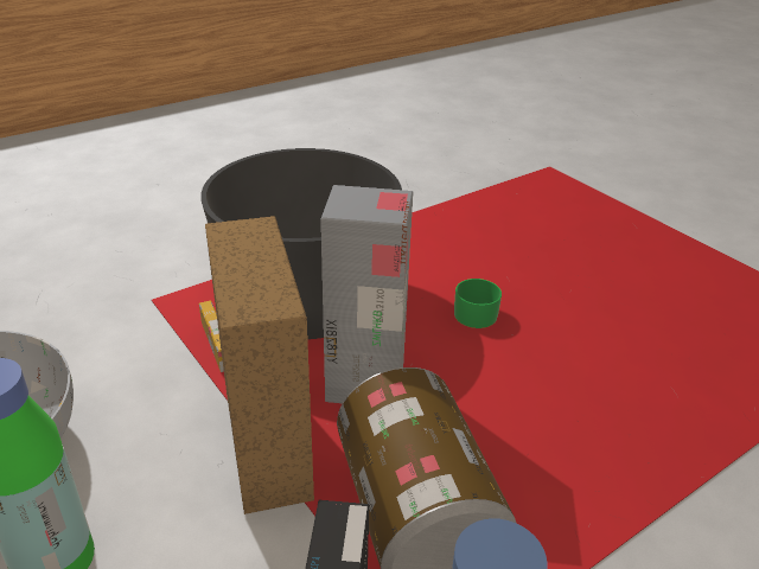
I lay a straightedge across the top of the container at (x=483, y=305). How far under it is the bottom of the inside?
~18 mm
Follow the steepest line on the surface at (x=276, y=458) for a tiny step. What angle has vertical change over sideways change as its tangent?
~90°
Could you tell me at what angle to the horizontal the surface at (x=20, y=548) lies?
~90°
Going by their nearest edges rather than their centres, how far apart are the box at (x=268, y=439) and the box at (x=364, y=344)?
~24 mm
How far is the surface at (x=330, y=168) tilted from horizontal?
~81°
